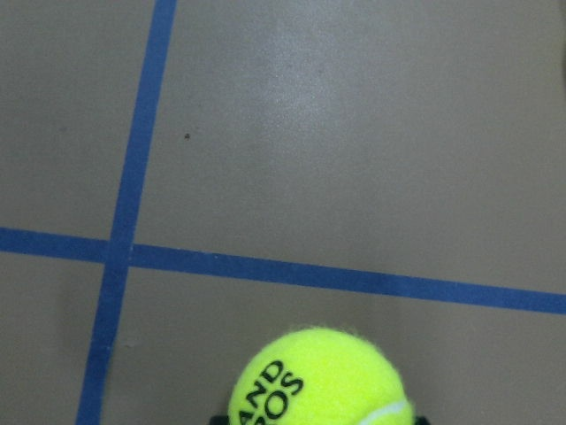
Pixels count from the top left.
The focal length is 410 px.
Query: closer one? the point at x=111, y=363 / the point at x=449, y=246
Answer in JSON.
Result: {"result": "point at x=111, y=363"}
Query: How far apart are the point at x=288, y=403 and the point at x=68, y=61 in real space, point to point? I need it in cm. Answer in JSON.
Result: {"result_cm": 17.3}
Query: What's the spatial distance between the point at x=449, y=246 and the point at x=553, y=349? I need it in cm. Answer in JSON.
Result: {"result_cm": 7.2}
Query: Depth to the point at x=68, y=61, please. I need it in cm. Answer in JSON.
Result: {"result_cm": 18.6}
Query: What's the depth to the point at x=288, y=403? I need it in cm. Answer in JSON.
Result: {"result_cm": 12.9}
